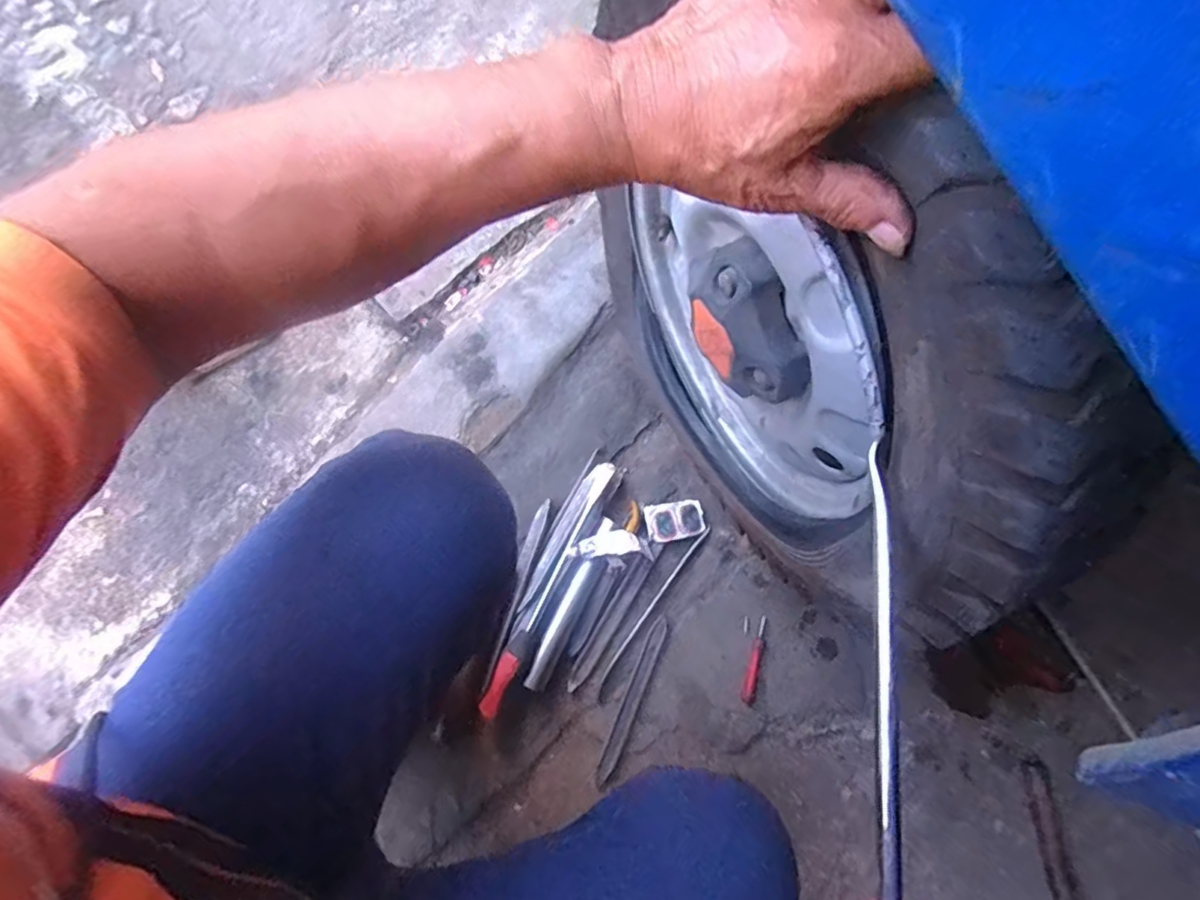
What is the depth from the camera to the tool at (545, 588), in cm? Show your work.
Edges: (609, 461), (479, 715)
True size across the line of sight: about 31.6 cm
Size in pixels = sqrt((609 - 479)^2 + (715 - 461)^2) = 285 px
Focal length: about 600 px
Depth = focal length * true size / size in pixels = 600 * 31.6 / 285 = 66.5 cm
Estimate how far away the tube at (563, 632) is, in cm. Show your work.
Edges: (595, 557), (529, 689)
True size across the line of sight: about 16.4 cm
Size in pixels = sqrt((595 - 529)^2 + (689 - 557)^2) = 148 px
Depth = focal length * true size / size in pixels = 600 * 16.4 / 148 = 66.5 cm
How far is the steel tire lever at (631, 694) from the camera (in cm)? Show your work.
Edges: (664, 617), (598, 789)
True size across the line of sight: about 20.5 cm
Size in pixels = sqrt((664 - 598)^2 + (789 - 617)^2) = 184 px
Depth = focal length * true size / size in pixels = 600 * 20.5 / 184 = 66.8 cm
